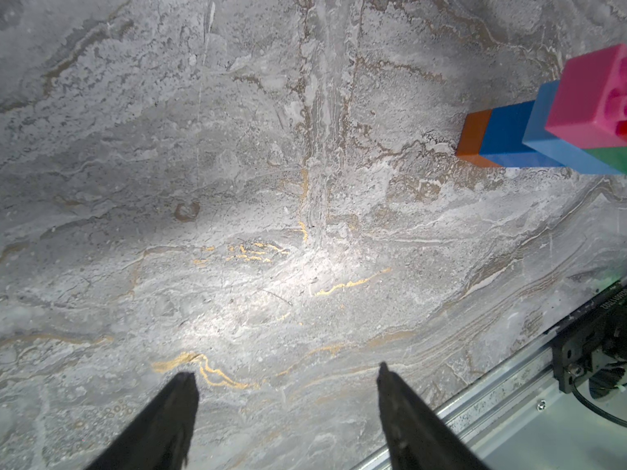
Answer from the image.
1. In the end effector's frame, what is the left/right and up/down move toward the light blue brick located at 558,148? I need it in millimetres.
The gripper should go 147 millimetres to the right and 59 millimetres up.
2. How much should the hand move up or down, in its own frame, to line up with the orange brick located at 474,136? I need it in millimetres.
In the tool frame, the vertical correction needed to align with the orange brick located at 474,136 is 56 millimetres up.
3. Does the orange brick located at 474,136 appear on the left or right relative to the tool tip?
Right!
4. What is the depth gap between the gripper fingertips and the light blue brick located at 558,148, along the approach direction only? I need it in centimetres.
Something like 9.1 centimetres.
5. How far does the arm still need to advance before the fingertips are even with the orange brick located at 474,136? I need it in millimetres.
About 148 millimetres.
